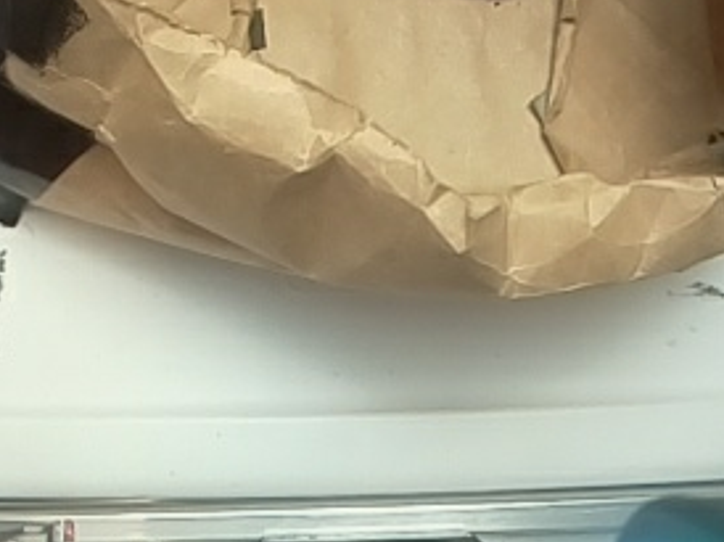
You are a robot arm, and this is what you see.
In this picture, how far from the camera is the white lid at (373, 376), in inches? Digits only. 11.2
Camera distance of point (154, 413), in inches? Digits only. 10.9
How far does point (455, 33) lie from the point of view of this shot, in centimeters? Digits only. 29.8
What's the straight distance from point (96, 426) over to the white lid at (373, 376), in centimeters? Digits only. 9.2
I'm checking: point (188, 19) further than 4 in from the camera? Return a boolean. true
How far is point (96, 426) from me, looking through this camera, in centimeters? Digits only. 27.6
